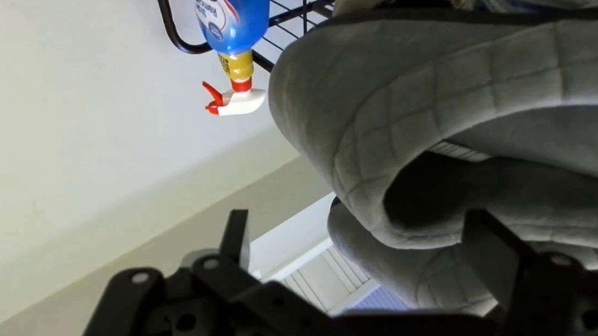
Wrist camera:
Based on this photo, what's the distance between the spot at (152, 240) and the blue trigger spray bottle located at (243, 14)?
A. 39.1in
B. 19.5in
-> A
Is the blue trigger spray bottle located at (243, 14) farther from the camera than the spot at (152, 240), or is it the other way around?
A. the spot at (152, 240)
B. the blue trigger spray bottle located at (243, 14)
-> A
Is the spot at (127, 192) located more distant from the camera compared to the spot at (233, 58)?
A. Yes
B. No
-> A
